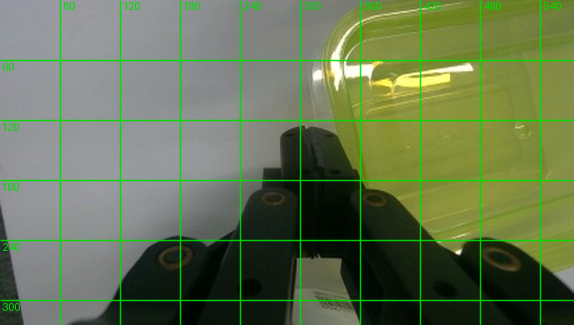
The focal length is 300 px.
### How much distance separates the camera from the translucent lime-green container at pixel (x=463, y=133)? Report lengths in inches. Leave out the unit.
6.4

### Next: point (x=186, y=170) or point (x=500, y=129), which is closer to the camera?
point (x=186, y=170)

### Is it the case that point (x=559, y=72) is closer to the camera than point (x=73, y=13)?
no

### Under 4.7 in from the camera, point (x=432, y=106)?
no

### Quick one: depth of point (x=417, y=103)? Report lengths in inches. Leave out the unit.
6.3

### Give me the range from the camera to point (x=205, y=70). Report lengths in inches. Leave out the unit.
5.6

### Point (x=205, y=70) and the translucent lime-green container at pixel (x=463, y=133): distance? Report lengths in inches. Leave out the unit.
5.5

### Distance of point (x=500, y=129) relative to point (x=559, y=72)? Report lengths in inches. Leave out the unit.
2.1

